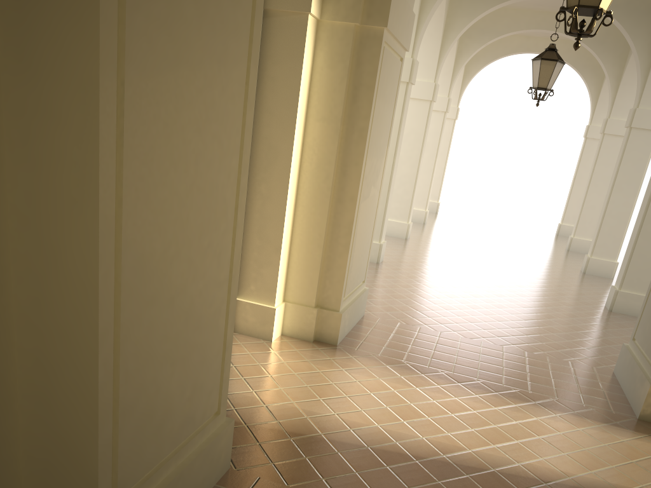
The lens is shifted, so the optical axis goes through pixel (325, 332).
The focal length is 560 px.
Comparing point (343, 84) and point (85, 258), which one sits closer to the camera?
point (85, 258)

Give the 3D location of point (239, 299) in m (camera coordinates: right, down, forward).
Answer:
(-1.04, -0.40, 6.75)

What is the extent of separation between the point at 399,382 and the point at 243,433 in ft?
6.95

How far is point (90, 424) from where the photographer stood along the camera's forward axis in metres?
2.57

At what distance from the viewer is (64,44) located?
6.76ft

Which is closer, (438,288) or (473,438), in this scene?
(473,438)

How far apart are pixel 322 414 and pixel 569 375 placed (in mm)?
3725

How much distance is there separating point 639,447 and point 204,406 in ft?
14.4

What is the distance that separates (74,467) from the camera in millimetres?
2680

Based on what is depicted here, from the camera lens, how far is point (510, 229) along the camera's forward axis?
20956mm

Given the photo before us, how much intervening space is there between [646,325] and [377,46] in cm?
456

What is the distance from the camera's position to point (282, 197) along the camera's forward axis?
6256 mm

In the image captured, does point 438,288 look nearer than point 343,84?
No

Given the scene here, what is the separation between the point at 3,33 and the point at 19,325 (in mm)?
1186

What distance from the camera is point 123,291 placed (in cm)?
250

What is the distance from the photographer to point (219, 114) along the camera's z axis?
9.71 ft

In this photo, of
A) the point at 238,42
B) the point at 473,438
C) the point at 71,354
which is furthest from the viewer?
the point at 473,438

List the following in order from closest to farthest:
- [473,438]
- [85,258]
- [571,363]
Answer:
1. [85,258]
2. [473,438]
3. [571,363]

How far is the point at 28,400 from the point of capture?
2638mm

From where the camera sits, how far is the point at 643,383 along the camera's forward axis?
625 centimetres

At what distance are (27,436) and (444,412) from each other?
3.98 metres

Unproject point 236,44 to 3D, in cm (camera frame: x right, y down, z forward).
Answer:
(-47, -153, 296)

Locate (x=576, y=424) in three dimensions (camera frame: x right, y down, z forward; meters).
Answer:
(2.62, 0.96, 5.81)
